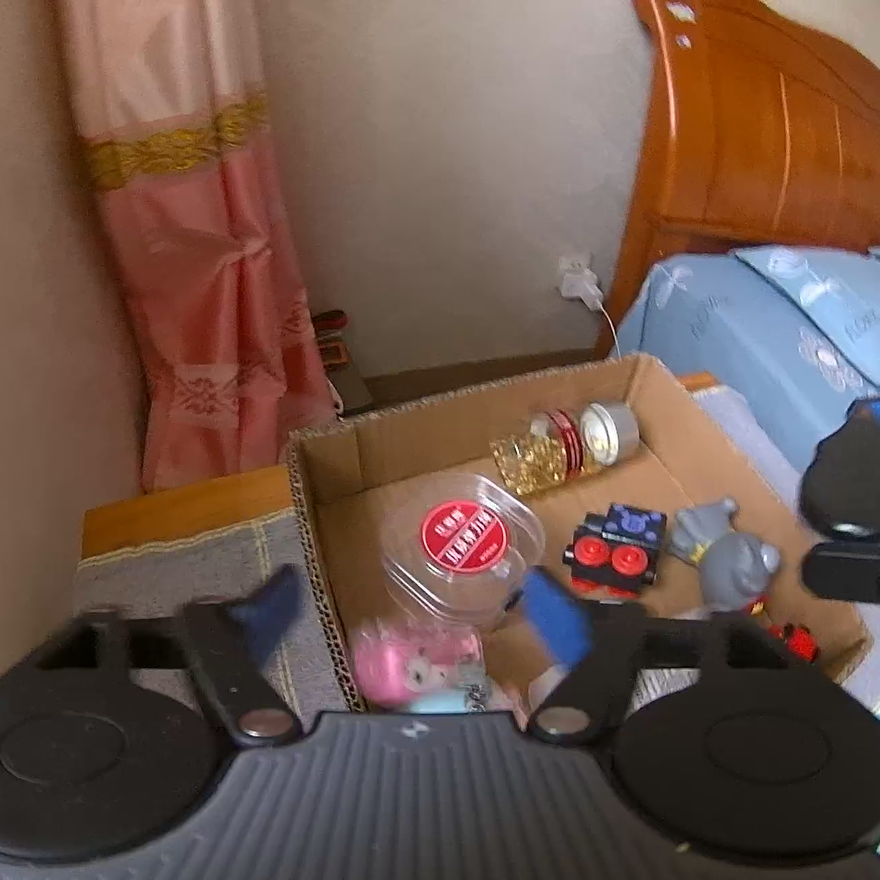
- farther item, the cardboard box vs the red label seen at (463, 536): The cardboard box.
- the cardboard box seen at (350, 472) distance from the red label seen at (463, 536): 85 mm.
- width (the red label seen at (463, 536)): 43 mm.
